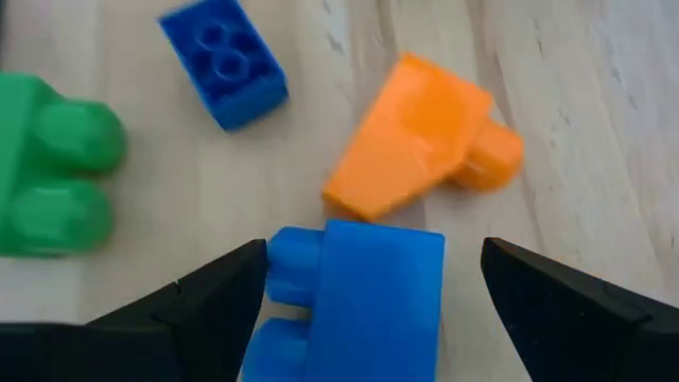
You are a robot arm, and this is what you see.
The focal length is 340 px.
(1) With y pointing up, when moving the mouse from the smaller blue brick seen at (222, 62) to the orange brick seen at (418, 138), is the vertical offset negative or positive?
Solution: negative
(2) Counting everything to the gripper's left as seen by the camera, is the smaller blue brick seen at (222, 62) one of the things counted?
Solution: yes
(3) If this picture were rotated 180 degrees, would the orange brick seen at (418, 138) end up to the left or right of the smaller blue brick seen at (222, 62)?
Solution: left
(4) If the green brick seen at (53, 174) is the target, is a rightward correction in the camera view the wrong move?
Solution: yes
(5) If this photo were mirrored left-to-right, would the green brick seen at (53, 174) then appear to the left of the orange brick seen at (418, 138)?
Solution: no
